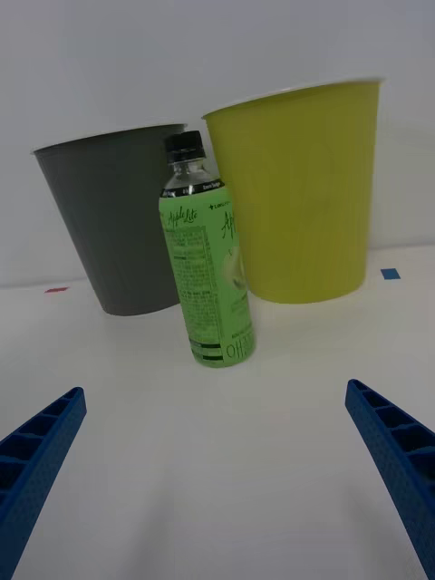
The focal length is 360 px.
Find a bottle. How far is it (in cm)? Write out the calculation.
Pixel: (197, 218)
Endpoints: (181, 133), (226, 366)
Size in pixels = √((226 - 181)² + (366 - 133)²) = 237 px
True size ≈ 20.3 cm
Distance from the camera = focal length · true size / size in pixels = 360 · 20.3 / 237 = 30.8 cm
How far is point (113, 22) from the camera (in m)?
0.487
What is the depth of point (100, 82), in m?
0.523
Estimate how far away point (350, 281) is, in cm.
42.9
